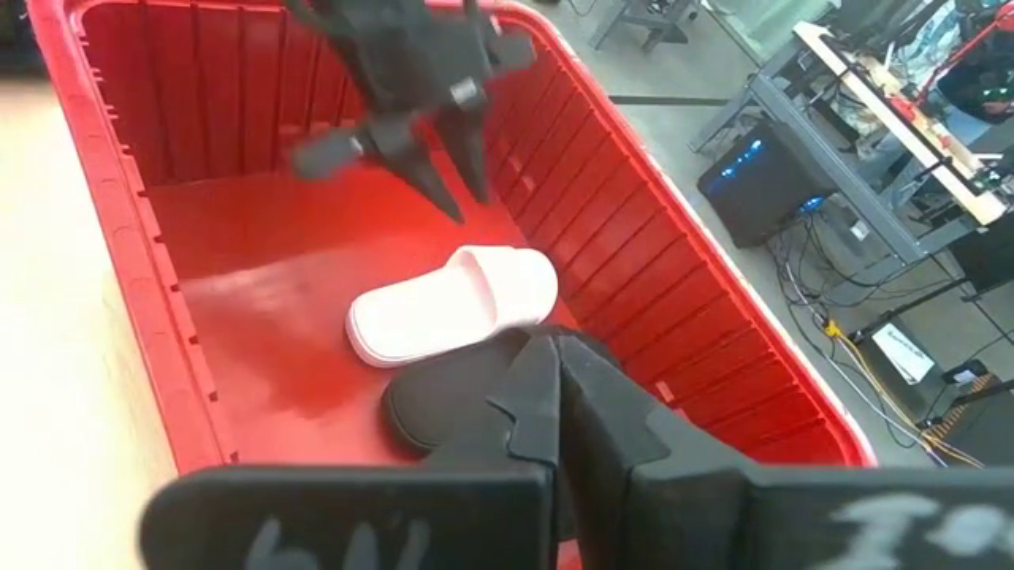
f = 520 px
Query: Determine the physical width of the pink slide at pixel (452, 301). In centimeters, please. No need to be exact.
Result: 9 centimeters
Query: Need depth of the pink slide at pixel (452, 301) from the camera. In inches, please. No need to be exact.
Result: 21 inches
